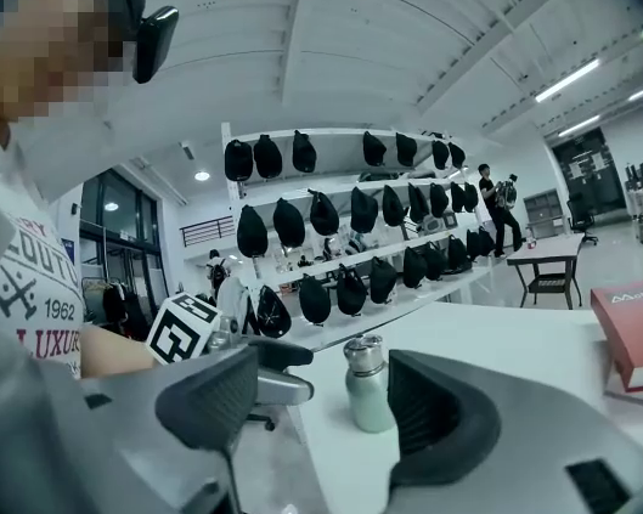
**Question:** What depth would a depth sensor at the camera report for the surface at x=319, y=317, in millimetres?
**Answer:** Depth: 862 mm.

**Question:** Hey, which is nearer the camera, the surface at x=339, y=122 or the surface at x=456, y=253?
**Answer:** The surface at x=456, y=253, it seems.

**Question:** Can you tell me whether the surface at x=455, y=253 or the surface at x=314, y=122 is closer to the camera?
**Answer:** The surface at x=455, y=253 sits closer.

**Question:** Distance between the surface at x=319, y=317 and the surface at x=314, y=122 please
Answer in millimetres.
**Answer:** The distance is about 2235 mm.

**Question:** How far is the surface at x=236, y=359 from where the picture was taken, in millimetres?
**Answer:** 71 mm, roughly.

**Question:** Can you measure the surface at x=378, y=340 to the surface at x=339, y=122, in millimetres?
**Answer:** Roughly 2567 mm.

